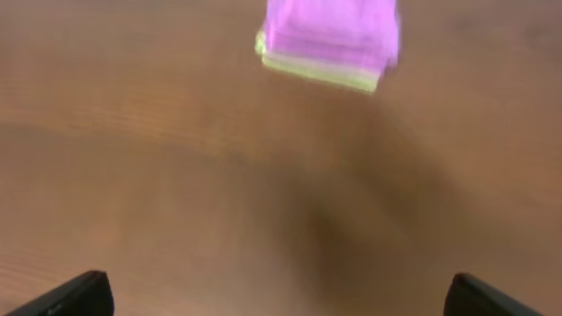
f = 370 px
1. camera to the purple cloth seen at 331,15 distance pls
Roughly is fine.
About 46 cm.
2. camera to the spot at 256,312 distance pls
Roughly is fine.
About 33 cm.
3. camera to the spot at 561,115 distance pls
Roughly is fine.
About 43 cm.
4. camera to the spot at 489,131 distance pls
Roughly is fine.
About 42 cm.
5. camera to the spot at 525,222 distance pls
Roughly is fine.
About 37 cm.
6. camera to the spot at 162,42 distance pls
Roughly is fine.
About 50 cm.
